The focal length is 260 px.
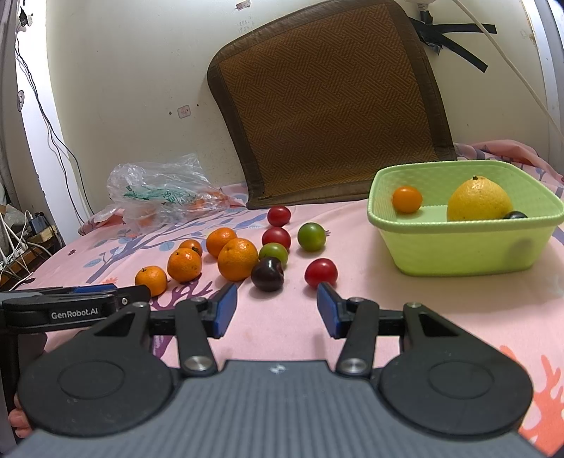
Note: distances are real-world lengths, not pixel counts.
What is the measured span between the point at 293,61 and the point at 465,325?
0.440 m

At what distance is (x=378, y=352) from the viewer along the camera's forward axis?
5.05 inches

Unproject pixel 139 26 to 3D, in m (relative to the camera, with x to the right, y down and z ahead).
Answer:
(-0.327, -0.479, 0.433)

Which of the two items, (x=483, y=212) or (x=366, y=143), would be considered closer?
(x=483, y=212)

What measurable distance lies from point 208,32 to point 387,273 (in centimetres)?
52.5

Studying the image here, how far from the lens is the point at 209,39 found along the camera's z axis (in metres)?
0.418

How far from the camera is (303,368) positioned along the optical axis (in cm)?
5.6

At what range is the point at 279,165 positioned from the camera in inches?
18.96

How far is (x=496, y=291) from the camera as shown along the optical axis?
5.30 inches

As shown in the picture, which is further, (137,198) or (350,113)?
(137,198)

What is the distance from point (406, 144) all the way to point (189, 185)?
1.345ft

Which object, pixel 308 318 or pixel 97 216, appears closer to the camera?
pixel 308 318

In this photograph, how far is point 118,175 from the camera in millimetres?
466

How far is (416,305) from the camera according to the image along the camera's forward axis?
3.27 inches

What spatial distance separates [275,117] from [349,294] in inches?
14.10

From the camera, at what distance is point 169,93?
49.9cm

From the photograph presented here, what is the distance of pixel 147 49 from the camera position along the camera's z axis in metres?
0.459

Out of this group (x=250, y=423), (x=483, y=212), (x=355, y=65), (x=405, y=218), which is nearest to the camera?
(x=250, y=423)

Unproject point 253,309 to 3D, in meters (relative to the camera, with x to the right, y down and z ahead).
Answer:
(-0.017, 0.068, 0.204)

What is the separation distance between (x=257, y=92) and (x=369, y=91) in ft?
0.647

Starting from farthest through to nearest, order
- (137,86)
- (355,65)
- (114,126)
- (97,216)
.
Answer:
(114,126) → (137,86) → (97,216) → (355,65)

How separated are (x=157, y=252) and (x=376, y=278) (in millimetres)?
316

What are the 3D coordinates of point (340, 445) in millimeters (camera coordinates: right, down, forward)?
(11, 39, 33)
